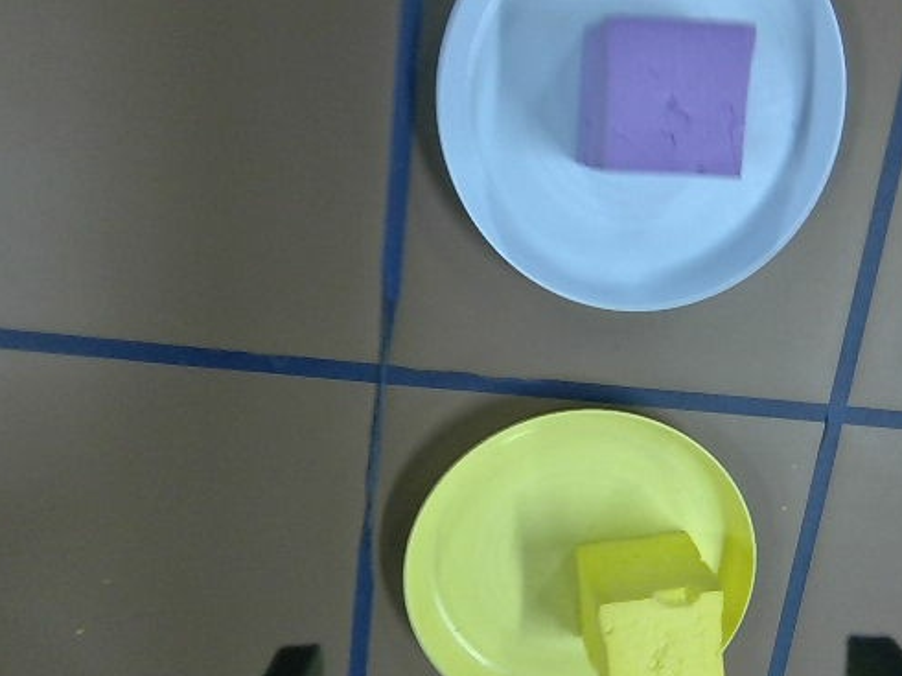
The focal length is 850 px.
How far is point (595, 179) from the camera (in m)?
0.405
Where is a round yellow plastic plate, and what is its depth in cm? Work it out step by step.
Position in the image: (496, 573)
Edges: (434, 664), (716, 462)
Size in pixels = √((716 - 434)² + (664 - 462)²) = 347 px
Physical size ≈ 18.6 cm
Depth = focal length · physical size / size in pixels = 850 · 18.6 / 347 = 45.6 cm
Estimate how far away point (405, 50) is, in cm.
38.6
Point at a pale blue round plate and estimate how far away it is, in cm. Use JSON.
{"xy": [512, 131], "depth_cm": 39.5}
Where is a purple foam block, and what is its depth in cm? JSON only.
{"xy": [667, 94], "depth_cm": 33.4}
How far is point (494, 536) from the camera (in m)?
0.454
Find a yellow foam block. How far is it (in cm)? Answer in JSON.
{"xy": [656, 619], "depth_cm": 39.9}
